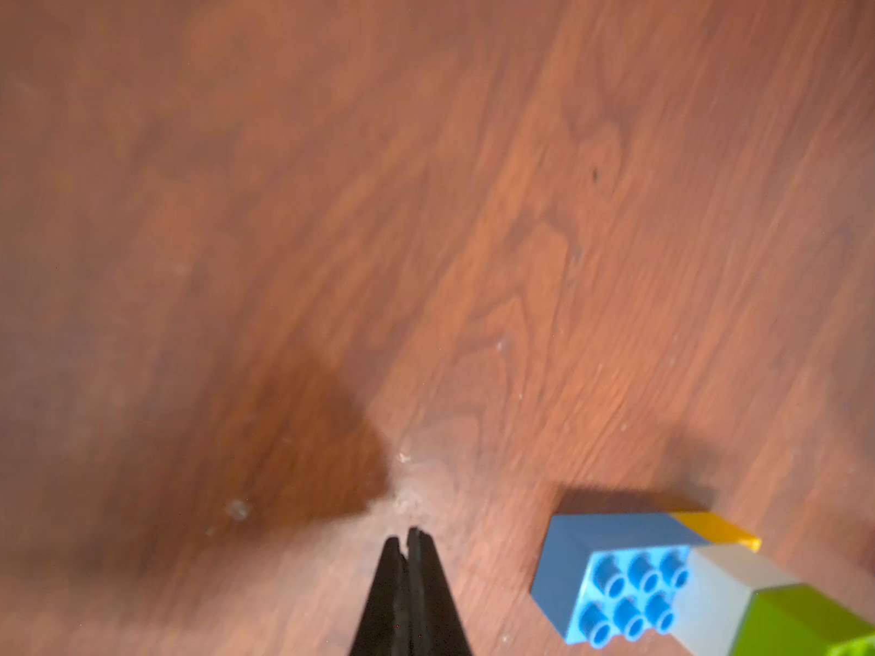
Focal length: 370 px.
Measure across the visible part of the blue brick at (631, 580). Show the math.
True size ≈ 5.5 cm
Edge pixels: (533, 582), (686, 579)
Apparent size = sqrt((686 - 533)^2 + (582 - 579)^2) = 153 px
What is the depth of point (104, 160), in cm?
7.0
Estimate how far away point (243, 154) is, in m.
0.08
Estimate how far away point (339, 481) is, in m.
0.10
